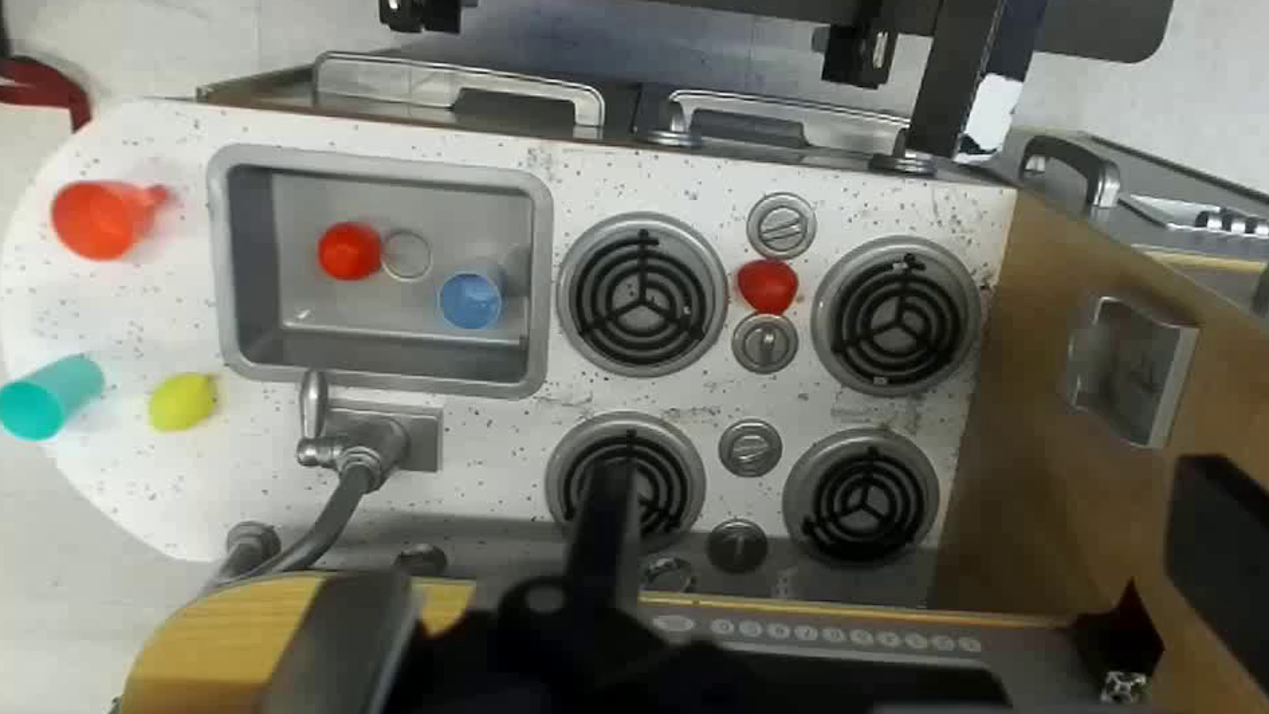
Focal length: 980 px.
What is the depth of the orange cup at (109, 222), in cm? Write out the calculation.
Actual size ~ 5.4 cm
Edges: (109, 181), (109, 259)
Apparent size = 259 - 181 = 78 px
Distance = focal length * actual size / apparent size = 980 * 5.4 / 78 = 67.8 cm
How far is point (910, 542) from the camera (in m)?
0.846
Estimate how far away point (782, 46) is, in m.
1.215
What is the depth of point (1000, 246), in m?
0.758
